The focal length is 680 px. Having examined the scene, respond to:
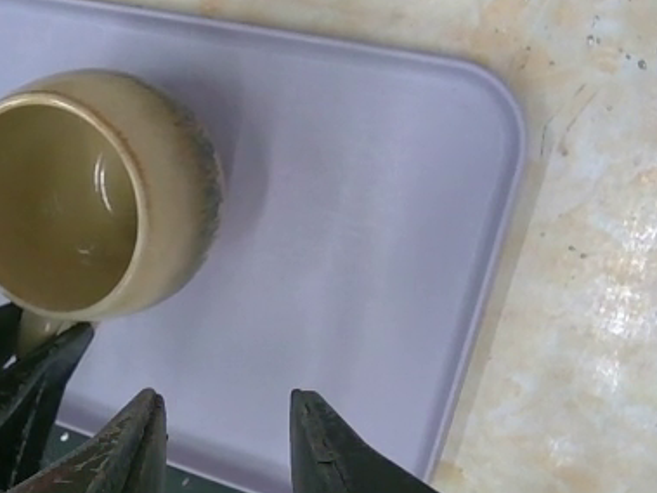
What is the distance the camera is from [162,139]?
0.255 meters

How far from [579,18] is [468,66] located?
1.72 inches

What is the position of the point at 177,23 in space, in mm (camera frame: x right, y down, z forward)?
(-69, -101, 310)

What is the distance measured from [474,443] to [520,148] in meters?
0.136

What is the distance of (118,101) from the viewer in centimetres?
24.8

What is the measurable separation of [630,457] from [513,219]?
117 mm

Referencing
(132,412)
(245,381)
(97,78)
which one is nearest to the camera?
(132,412)

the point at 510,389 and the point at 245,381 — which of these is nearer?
the point at 510,389

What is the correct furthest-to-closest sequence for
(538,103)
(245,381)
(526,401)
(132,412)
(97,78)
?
(245,381), (526,401), (538,103), (97,78), (132,412)

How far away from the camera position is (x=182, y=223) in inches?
10.21

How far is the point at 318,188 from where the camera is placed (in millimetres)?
312

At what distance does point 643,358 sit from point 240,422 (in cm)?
18.8

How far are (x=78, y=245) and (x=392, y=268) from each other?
14.2 centimetres

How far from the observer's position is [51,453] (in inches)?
14.82

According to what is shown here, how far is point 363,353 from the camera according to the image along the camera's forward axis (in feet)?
1.055

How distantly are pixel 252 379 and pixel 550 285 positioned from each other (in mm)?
146

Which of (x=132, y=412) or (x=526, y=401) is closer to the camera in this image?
(x=132, y=412)

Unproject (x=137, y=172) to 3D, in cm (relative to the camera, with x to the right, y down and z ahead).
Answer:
(-6.8, -2.6, 23.9)

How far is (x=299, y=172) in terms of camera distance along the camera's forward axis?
31.3cm

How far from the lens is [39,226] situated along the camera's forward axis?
289 millimetres

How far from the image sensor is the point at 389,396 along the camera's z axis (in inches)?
12.70

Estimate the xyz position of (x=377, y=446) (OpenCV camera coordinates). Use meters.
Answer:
(0.023, 0.097, 0.329)

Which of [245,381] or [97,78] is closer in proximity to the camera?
[97,78]
